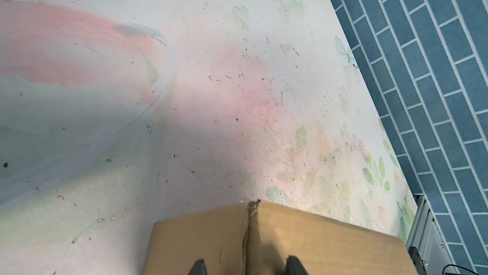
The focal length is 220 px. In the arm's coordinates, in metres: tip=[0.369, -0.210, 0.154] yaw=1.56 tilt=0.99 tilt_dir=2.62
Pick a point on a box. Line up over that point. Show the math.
Box: pixel (245, 238)
Going straight down, the gripper lands at: (242, 268)
Error right in the image ≈ -0.003 m
Error up in the image ≈ 0.011 m
Image right, in the arm's axes = (cos(yaw), sin(yaw)) = (cos(1.56), sin(1.56)) = (0.011, 1.000)
Image up, in the arm's axes = (-sin(yaw), cos(yaw)) = (-1.000, 0.011)
Move = error right · image right + error up · image up = -0.003 · (0.011, 1.000) + 0.011 · (-1.000, 0.011) = (-0.011, -0.003) m
Target = tip + move = (0.369, -0.210) + (-0.011, -0.003) = (0.358, -0.213) m
Distance to move = √((-0.011)² + (-0.003)²) = 0.011 m
Lined up before the move (within 0.02 m)? 0.011 < 0.02, so yes
